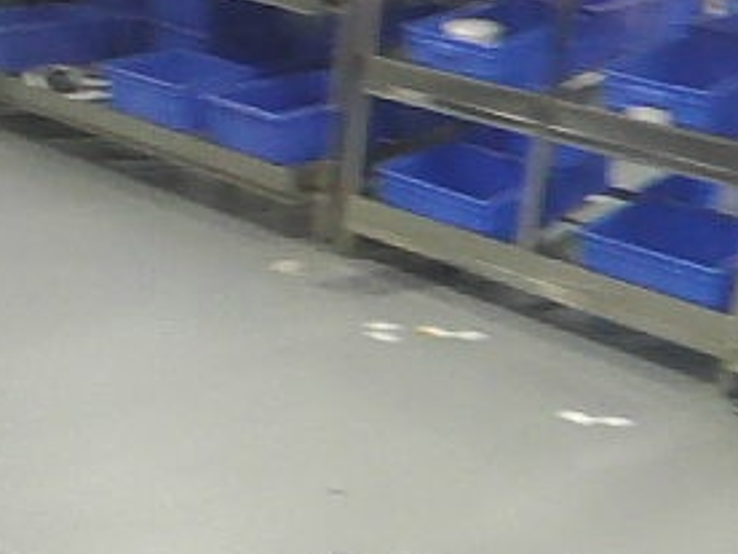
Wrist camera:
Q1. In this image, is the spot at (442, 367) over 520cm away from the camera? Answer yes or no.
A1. no

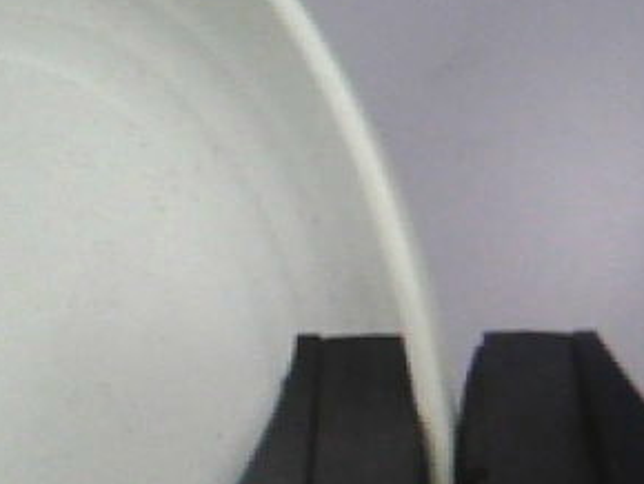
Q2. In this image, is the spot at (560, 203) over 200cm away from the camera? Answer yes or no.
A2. no

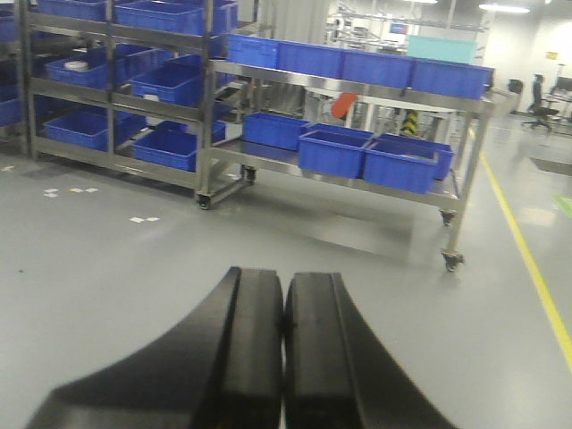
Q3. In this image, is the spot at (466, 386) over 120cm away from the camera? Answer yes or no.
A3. yes

